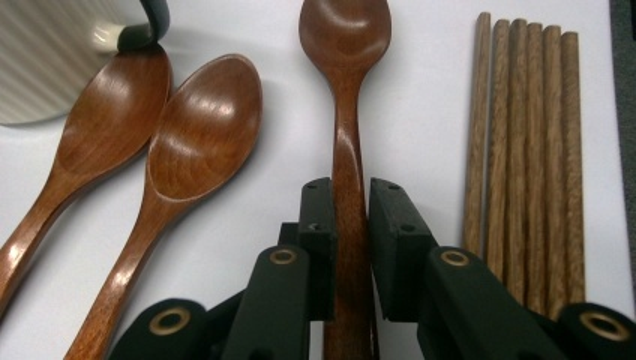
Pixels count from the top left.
Which is the far one, pixel (329, 318) or pixel (602, 26)? Reply in plain English. Answer: That's pixel (602, 26).
Tell me how far into the scene pixel (150, 227) sits, measured from the camera. Reply in plain English. Answer: It's 12.0 cm away.
Give me the range from the camera to pixel (125, 47). Reply in plain English. Answer: I'd estimate 14.1 cm.
is pixel (332, 213) closer than 10 cm to the camera Answer: Yes
How much further from the camera does pixel (462, 245) appear to be than pixel (366, 321)? Reply in plain English. Answer: 3.9 cm behind.
Any idea how far pixel (366, 321) is from pixel (125, 47)? Reply in plain English. Answer: They're about 14.6 cm apart.
